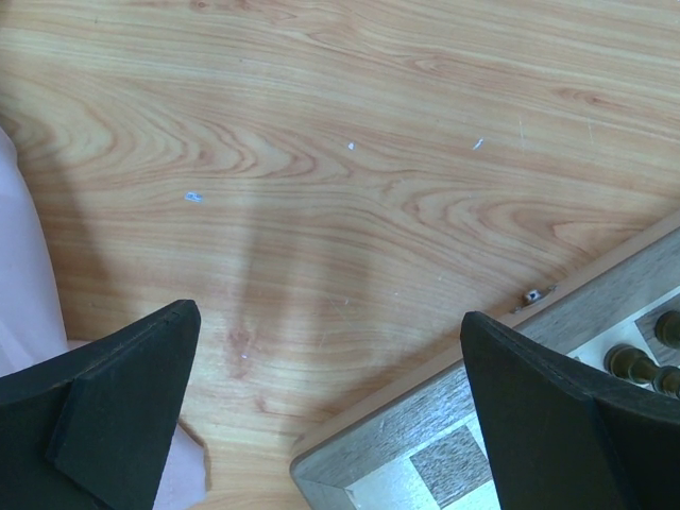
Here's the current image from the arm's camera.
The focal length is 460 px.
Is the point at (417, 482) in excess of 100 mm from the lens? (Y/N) Y
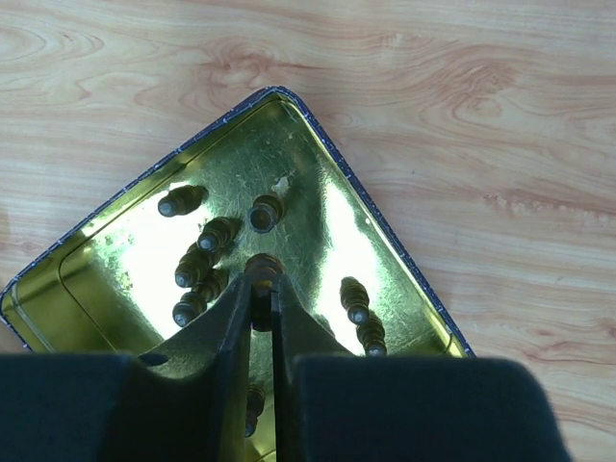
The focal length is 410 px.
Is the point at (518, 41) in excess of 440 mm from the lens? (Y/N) N
